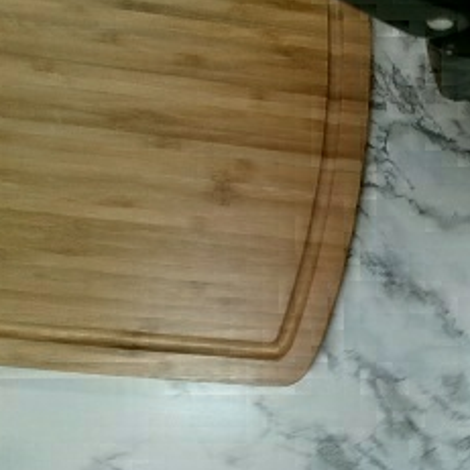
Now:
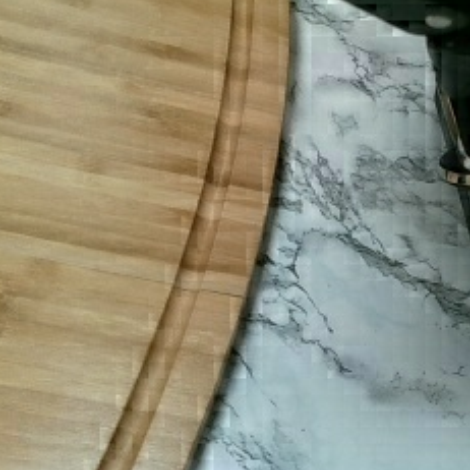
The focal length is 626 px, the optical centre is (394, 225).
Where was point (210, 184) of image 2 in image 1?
[330, 100]
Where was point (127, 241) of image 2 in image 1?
[287, 143]
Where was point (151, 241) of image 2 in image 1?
[301, 142]
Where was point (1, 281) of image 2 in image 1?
[221, 174]
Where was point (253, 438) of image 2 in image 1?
[373, 254]
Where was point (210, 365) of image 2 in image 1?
[347, 215]
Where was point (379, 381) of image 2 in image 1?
[444, 217]
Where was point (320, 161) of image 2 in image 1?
[394, 71]
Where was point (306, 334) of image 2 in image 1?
[397, 191]
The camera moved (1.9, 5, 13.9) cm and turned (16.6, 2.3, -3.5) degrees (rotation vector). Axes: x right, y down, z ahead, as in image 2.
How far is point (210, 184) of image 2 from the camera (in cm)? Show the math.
Same point in image 1: (330, 100)
Lens distortion: small
Without the rotation = (330, 100) rotated by (-16.6, -2.3, 3.5) degrees = (308, 279)
Disparity in x = 308 − 210 = 98 px
Pixels from centre = 308 − 394 = -86 px
Depth = (focal length × move right − pixels from centre × move ahead) ÷ disparity = (626 × 1.9 − (-86) × 13.9) ÷ 98 = (1189.4 − (-1195.4)) ÷ 98 = 2384.8 ÷ 98 = 24.3 cm
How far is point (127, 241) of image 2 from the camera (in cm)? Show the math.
Same point in image 1: (287, 143)
Lens distortion: small
Without the rotation = (287, 143) rotated by (-16.6, -2.3, 3.5) degrees = (260, 318)
Disparity in x = 260 − 127 = 133 px
Pixels from centre = 260 − 394 = -134 px
Depth = (focal length × move right − pixels from centre × move ahead) ÷ disparity = (626 × 1.9 − (-134) × 13.9) ÷ 133 = (1189.4 − (-1862.6)) ÷ 133 = 3052 ÷ 133 = 22.9 cm
